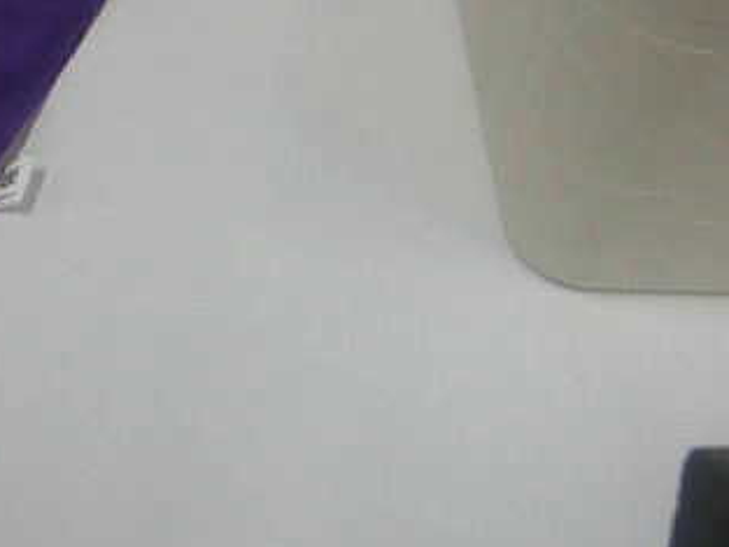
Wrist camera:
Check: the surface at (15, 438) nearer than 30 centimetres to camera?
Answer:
nope
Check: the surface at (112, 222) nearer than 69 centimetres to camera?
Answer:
yep
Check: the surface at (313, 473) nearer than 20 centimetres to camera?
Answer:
nope
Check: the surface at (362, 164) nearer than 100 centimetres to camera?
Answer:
yep
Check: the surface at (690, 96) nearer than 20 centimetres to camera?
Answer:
nope
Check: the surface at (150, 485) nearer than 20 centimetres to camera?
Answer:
nope
